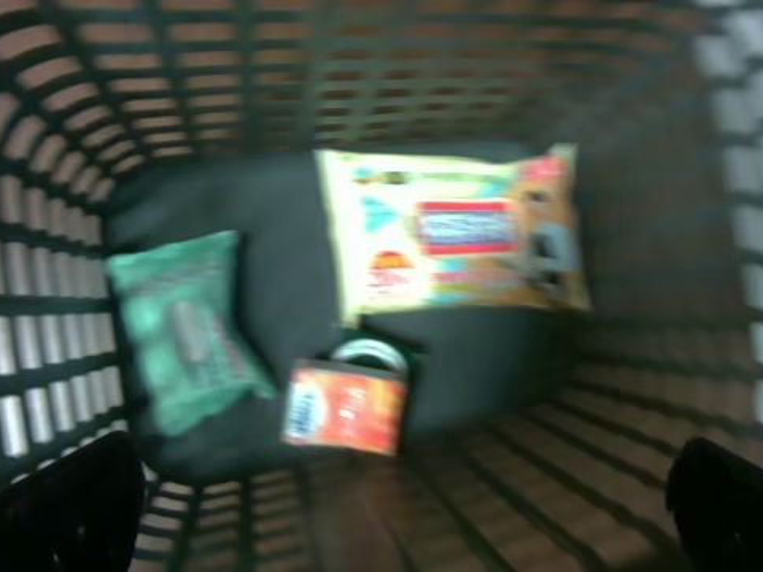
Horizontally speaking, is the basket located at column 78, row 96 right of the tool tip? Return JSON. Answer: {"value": false}
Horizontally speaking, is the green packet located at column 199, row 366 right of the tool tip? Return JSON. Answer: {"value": false}
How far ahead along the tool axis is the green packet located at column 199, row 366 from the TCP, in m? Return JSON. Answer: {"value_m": 0.212}
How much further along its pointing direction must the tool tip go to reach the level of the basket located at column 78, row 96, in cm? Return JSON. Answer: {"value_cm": 19.9}
